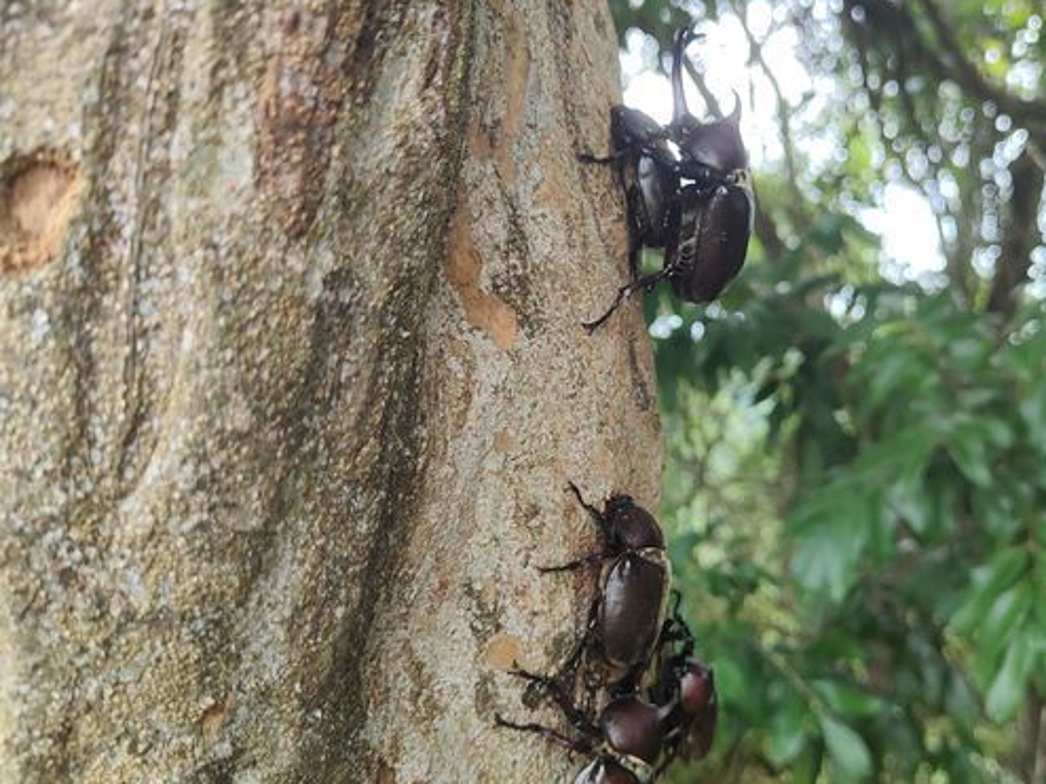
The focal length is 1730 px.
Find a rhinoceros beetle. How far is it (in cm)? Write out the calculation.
Location: (683, 195)
Edges: (677, 34), (687, 301)
Apparent span = sqrt((687 - 677)^2 + (301 - 34)^2) = 267 px
Actual span: about 6.8 cm
Distance from the camera = focal length * actual span / apparent span = 1730 * 6.8 / 267 = 44.1 cm
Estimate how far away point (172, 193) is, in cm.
31.0
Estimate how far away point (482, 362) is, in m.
0.369
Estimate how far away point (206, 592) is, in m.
0.323
